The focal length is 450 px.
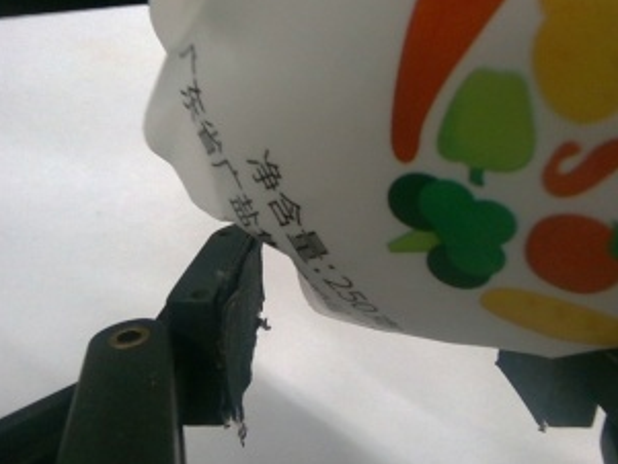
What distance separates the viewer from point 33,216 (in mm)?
185

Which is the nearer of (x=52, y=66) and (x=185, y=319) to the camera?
(x=185, y=319)

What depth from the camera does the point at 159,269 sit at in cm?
17.5

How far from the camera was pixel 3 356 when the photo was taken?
13.9cm

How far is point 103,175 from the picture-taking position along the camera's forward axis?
0.698 ft

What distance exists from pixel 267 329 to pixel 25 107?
19.0 centimetres

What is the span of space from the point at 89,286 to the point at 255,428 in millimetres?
80

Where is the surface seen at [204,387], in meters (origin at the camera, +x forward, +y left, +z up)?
(0.078, 0.018, -0.027)

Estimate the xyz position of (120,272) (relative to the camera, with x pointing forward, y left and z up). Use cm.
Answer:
(17.1, 7.1, -1.5)

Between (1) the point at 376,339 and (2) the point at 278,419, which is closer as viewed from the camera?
(2) the point at 278,419

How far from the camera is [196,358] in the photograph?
0.252 feet

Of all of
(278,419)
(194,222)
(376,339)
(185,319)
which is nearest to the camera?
(185,319)

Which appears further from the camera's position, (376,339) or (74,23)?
(74,23)

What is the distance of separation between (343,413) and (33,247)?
0.426 feet

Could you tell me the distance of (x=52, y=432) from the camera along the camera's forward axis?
0.063 meters

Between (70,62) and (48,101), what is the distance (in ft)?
0.186

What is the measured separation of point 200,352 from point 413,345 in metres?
0.111

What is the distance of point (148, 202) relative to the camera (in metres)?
0.204

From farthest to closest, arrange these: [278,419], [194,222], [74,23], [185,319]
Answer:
[74,23] → [194,222] → [278,419] → [185,319]

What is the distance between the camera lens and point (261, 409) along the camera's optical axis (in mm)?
140

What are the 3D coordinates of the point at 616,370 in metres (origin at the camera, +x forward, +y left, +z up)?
(0.060, -0.043, -0.019)

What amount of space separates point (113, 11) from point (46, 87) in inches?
6.19

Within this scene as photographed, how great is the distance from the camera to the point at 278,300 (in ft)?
0.571
